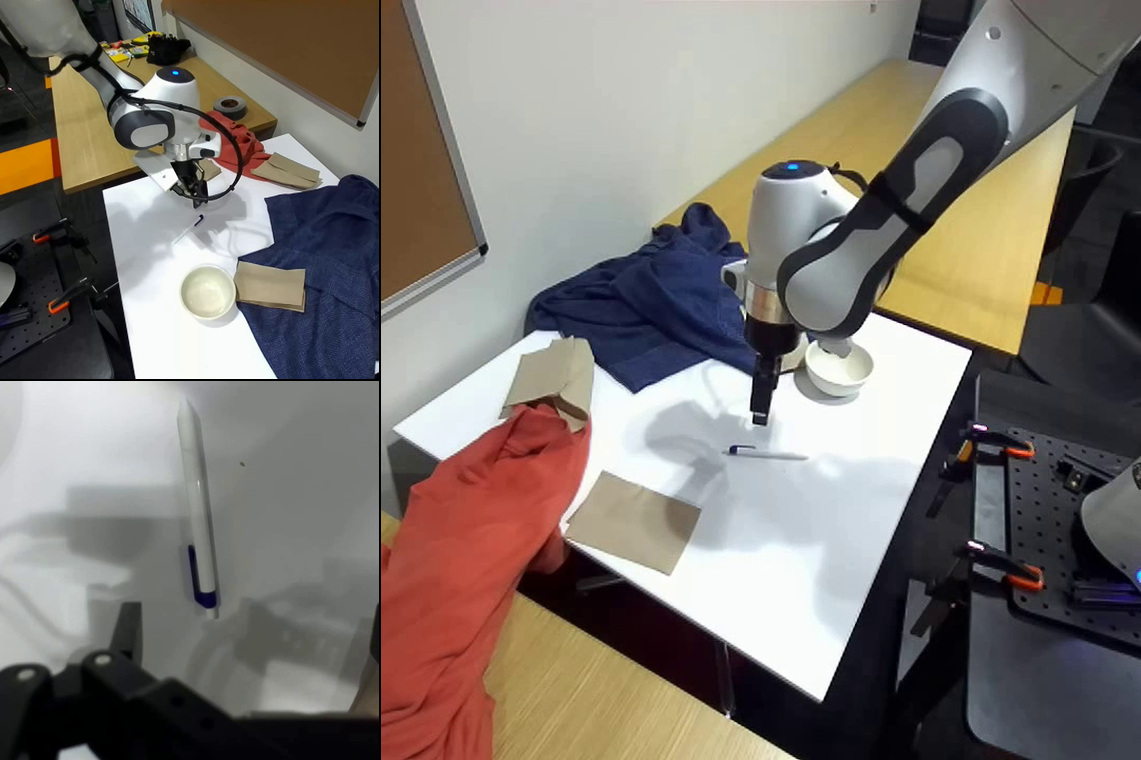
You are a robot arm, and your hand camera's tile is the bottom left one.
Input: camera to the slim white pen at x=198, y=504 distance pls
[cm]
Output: 27.6cm
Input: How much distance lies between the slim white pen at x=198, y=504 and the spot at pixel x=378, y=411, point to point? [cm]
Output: 12.5cm
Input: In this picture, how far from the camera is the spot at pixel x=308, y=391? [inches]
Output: 10.4in
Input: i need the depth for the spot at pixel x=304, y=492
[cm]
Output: 28.4cm
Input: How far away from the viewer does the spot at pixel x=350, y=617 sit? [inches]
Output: 12.6in
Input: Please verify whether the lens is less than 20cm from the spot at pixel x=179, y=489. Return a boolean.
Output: false
